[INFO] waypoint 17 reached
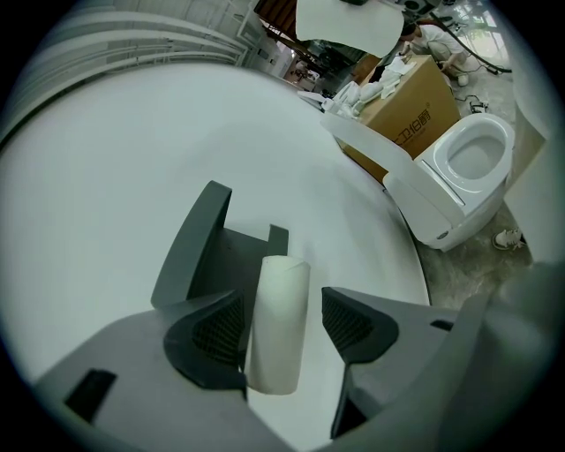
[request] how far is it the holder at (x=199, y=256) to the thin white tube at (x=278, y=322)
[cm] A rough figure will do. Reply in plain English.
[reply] ~7 cm
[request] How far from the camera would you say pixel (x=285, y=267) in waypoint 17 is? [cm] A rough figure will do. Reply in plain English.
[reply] Estimated at 10 cm.
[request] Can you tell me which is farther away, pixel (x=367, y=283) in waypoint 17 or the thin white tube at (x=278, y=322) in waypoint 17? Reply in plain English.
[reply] Pixel (x=367, y=283) in waypoint 17 is more distant.
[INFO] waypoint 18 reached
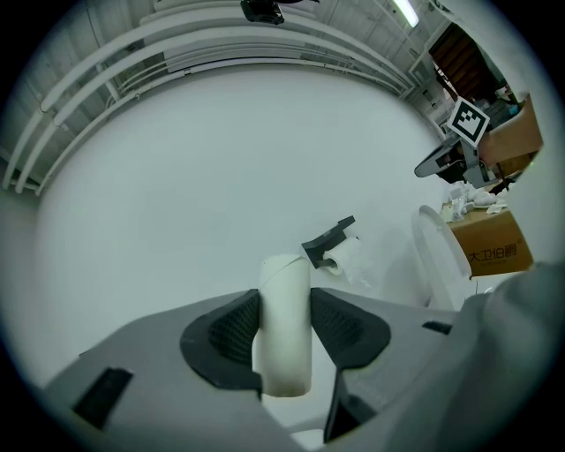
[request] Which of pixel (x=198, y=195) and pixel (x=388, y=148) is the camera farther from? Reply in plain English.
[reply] It would be pixel (x=388, y=148).
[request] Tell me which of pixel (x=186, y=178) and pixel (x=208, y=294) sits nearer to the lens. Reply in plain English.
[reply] That's pixel (x=208, y=294).
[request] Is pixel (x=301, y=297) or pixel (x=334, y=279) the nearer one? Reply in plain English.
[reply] Pixel (x=301, y=297) is in front.
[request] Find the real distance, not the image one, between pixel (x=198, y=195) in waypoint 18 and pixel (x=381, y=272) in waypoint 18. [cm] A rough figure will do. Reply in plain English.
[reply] They're about 78 cm apart.
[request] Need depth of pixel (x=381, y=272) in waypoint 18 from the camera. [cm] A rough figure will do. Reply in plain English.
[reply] Maybe 48 cm.
